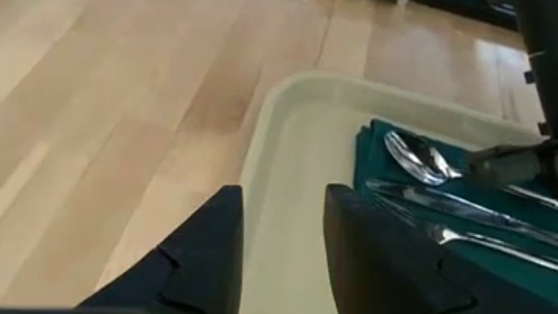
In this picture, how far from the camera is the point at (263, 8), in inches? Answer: Looks like 21.3 in.
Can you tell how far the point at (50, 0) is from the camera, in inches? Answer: The point at (50, 0) sits about 18.6 in away.
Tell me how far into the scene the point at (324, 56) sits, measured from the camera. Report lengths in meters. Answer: Roughly 0.512 m.
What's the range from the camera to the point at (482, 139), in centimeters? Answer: I'd say 46.6 cm.
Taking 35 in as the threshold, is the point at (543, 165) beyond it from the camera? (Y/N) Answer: N.
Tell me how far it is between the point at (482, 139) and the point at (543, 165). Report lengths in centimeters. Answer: Roughly 9.9 cm in a straight line.
